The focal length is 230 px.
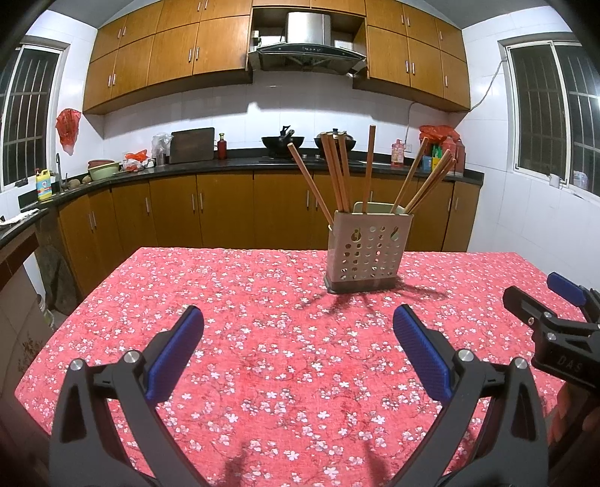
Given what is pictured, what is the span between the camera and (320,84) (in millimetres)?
1669

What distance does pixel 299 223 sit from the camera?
1.547m

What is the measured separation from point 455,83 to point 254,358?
2464mm

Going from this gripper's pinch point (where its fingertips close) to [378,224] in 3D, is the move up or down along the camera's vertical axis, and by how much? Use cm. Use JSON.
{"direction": "up", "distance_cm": 6.6}

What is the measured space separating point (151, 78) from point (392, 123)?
7.054 feet

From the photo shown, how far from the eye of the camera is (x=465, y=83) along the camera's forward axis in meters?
1.344

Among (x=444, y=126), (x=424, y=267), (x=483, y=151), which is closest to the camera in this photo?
(x=424, y=267)

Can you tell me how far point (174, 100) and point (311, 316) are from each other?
86.92 inches

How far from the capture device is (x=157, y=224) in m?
1.434

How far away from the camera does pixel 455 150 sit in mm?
1599

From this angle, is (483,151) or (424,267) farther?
(483,151)

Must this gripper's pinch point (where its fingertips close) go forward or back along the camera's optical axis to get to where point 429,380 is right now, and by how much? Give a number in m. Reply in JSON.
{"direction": "back", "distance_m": 0.063}

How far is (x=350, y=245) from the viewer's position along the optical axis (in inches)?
13.81

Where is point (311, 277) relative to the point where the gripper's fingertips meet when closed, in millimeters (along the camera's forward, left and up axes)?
(302, -23, -28)

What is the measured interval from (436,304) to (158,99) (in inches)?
96.36

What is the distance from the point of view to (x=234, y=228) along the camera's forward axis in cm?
151.3

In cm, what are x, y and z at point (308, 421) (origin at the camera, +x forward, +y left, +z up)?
(17.6, -0.9, -17.2)

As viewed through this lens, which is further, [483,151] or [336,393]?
[483,151]

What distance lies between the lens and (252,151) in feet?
5.990

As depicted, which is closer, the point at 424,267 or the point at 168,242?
the point at 424,267

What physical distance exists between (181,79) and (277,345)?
1.905 meters

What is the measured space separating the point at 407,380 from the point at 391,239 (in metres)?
0.222

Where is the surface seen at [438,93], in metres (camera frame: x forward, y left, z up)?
(1.406, -1.207, 1.312)

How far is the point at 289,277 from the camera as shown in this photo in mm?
427

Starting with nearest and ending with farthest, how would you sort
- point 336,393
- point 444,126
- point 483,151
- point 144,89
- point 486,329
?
point 336,393 → point 486,329 → point 144,89 → point 483,151 → point 444,126

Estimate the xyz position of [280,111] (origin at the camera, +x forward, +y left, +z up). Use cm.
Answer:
(173.6, 15.9, 114.3)

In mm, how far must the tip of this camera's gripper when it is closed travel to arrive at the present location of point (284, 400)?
144
